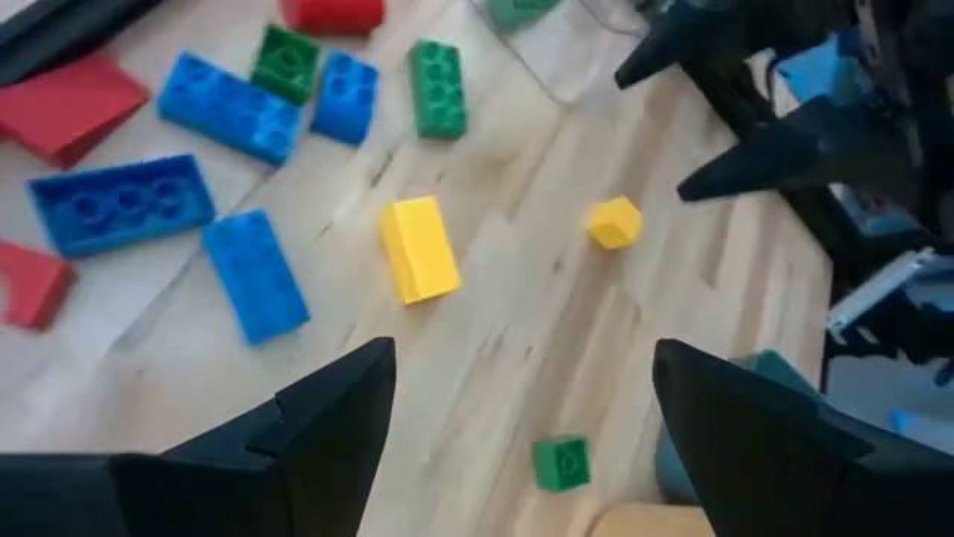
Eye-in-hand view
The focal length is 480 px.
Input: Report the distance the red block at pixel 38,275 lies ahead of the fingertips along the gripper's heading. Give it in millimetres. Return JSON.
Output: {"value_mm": 81}
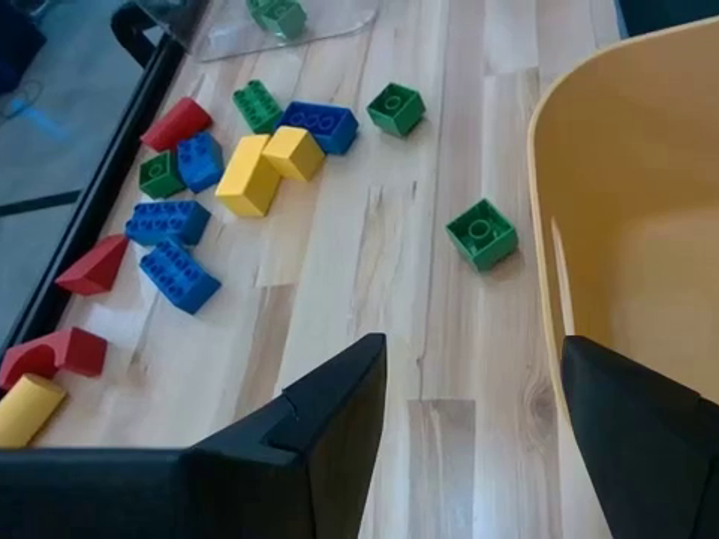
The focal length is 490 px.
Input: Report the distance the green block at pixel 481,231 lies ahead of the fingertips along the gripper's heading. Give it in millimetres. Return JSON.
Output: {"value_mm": 195}
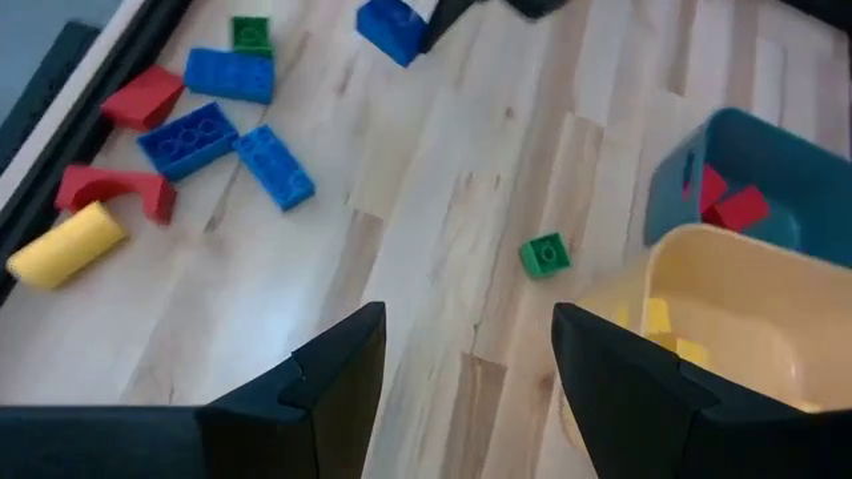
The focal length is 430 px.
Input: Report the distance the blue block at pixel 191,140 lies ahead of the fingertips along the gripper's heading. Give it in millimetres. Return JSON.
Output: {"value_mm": 238}
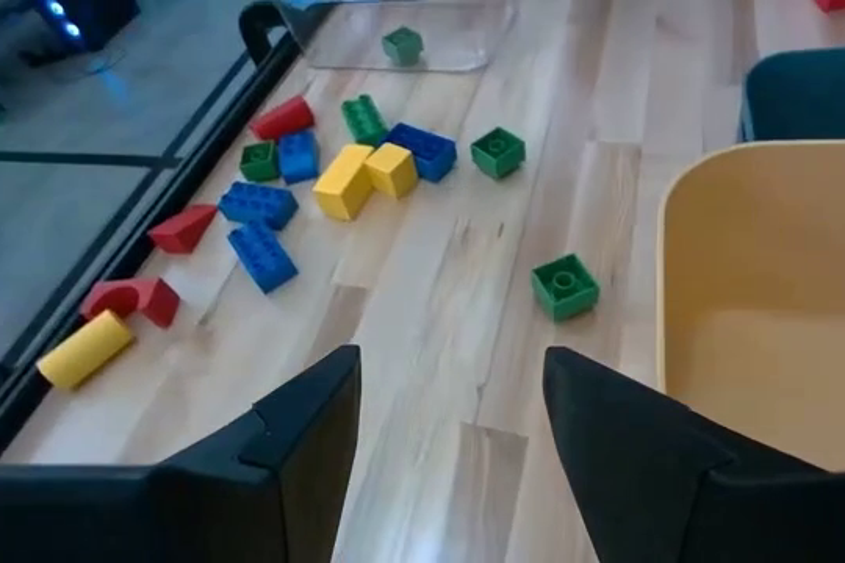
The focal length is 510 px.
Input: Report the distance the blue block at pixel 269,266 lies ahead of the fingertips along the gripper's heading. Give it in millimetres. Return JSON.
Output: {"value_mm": 272}
